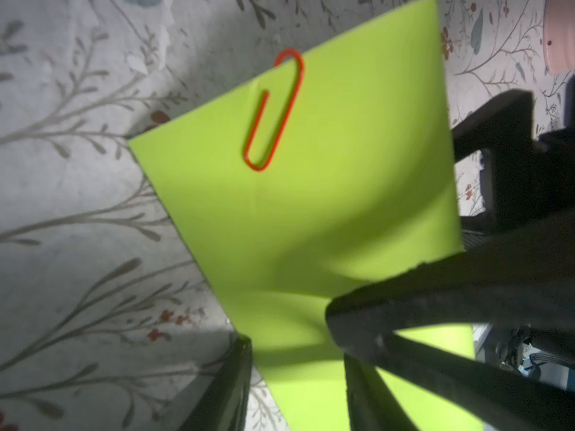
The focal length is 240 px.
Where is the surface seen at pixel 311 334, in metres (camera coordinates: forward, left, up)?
(0.093, -0.009, -0.043)

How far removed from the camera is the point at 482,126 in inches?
3.93

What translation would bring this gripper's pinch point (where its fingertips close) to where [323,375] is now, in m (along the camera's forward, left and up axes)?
(0.005, -0.012, -0.012)

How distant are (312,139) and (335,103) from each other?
1.0 cm

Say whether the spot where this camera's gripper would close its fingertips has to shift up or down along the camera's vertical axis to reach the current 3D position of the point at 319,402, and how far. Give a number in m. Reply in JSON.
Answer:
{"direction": "down", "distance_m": 0.027}

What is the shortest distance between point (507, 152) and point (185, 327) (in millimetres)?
145

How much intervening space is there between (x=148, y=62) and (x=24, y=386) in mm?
89

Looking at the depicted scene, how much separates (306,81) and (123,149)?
0.182 ft

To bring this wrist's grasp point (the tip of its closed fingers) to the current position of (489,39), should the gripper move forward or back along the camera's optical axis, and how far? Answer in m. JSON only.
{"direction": "forward", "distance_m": 0.093}

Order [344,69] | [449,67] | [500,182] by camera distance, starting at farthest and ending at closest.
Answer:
[449,67] > [500,182] > [344,69]

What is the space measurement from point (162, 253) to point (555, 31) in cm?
41.2

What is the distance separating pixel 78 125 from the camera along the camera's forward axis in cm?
6.6

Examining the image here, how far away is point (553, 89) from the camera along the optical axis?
287mm

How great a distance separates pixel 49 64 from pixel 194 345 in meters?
0.087

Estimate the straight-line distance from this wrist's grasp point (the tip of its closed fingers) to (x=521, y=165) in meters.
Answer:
0.120

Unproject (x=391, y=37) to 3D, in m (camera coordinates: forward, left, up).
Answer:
(0.060, -0.026, 0.042)

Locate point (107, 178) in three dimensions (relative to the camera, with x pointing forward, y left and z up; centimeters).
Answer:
(7.1, 5.1, 1.0)

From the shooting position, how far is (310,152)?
7.0 centimetres

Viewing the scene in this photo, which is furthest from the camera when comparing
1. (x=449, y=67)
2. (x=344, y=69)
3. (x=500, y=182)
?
(x=449, y=67)

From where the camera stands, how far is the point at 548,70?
0.271m

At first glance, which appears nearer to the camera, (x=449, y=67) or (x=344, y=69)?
(x=344, y=69)

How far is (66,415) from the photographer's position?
7.1 cm

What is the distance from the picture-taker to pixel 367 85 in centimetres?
6.4

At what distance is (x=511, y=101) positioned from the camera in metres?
0.096

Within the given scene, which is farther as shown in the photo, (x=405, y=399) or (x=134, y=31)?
(x=405, y=399)

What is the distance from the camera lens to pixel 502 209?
107 millimetres

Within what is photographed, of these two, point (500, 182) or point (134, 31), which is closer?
point (134, 31)
